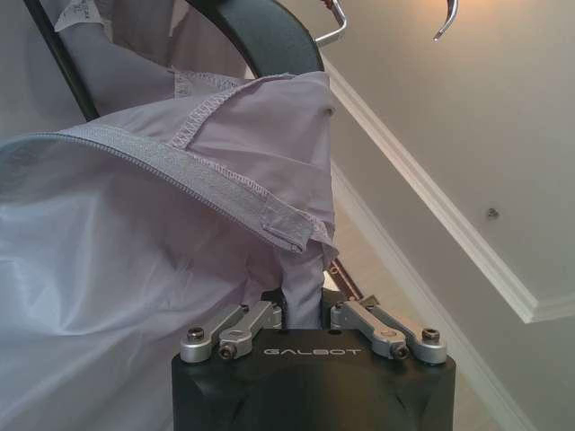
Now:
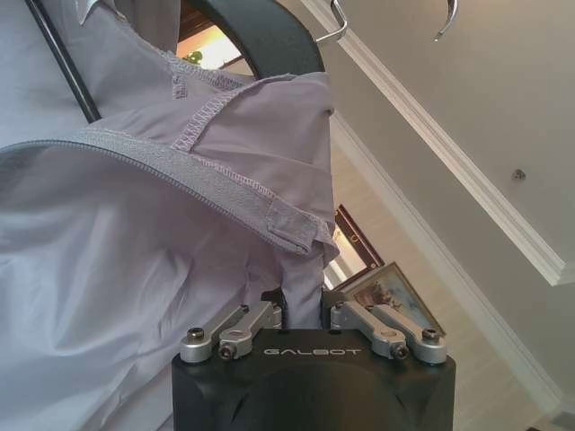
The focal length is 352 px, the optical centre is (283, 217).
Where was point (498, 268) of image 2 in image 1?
[475, 304]
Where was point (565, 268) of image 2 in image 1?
[537, 306]
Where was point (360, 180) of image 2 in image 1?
[342, 214]
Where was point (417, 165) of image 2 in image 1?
[397, 201]
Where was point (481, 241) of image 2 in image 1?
[458, 277]
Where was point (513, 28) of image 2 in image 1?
[484, 78]
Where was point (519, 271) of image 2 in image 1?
[495, 309]
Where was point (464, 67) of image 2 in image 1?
[441, 111]
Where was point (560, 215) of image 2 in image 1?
[532, 254]
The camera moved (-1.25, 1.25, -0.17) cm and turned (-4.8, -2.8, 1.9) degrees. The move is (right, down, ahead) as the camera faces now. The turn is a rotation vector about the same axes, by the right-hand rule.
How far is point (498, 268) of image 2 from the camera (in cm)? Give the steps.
Match in image 1: (475, 304)
Lens distortion: small
With the camera's turn undone = (475, 304) rotated by (4.8, 2.8, -1.9) degrees = (497, 269)
Parallax in x = 497 - 498 = -1 px, too small to triangulate
Depth by eye ~ 291.0 cm
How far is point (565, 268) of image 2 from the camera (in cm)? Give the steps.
Match in image 1: (537, 306)
Lens distortion: small
With the camera's turn undone = (537, 306) rotated by (4.8, 2.8, -1.9) degrees = (562, 269)
Parallax in x = 562 - 565 = -3 px, too small to triangulate
Depth by eye ~ 237.6 cm
